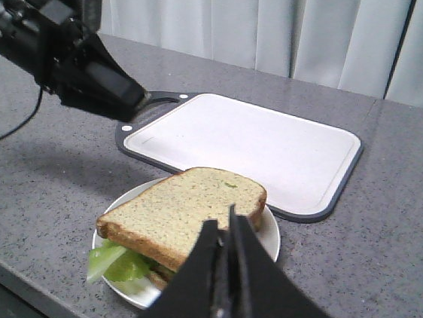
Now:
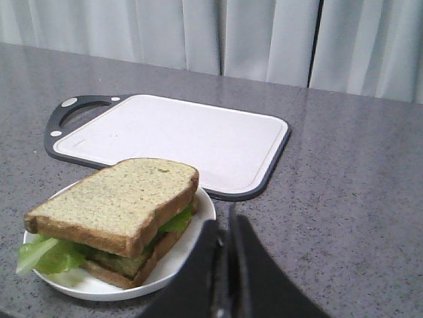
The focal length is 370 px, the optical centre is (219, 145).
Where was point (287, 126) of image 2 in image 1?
[360, 142]
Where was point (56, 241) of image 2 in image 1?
[124, 250]
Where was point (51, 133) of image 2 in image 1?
[122, 128]
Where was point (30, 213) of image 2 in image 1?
[102, 218]
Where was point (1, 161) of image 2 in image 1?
[75, 152]
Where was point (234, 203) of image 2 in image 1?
[298, 225]
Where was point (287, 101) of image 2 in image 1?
[361, 113]
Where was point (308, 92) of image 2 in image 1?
[384, 104]
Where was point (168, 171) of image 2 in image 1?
[236, 187]
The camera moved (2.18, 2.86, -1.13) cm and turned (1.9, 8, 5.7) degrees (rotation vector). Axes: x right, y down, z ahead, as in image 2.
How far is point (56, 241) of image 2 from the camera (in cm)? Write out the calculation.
Match in image 1: (124, 250)
Lens distortion: small
Corrected for the turn = (124, 250) rotated by (-1.9, -8, -5.7) degrees = (78, 281)
Parallax in y = 281 − 241 = 40 px
Pixels from centre = 281 − 145 = 136 px
Depth = (focal length × move down − pixels from centre × move ahead) / parallax = (370 × 2.86 − 136 × (-1.13)) / 40 = (1058.2 − (-153.68)) / 40 = 1211.88 / 40 = 30.3 cm
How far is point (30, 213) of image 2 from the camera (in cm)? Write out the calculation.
Match in image 1: (102, 218)
Lens distortion: small
Corrected for the turn = (102, 218) rotated by (-1.9, -8, -5.7) degrees = (50, 250)
Parallax in y = 250 − 213 = 37 px
Pixels from centre = 250 − 145 = 105 px
Depth = (focal length × move down − pixels from centre × move ahead) / parallax = (370 × 2.86 − 105 × (-1.13)) / 37 = (1058.2 − (-118.65)) / 37 = 1176.85 / 37 = 31.8 cm
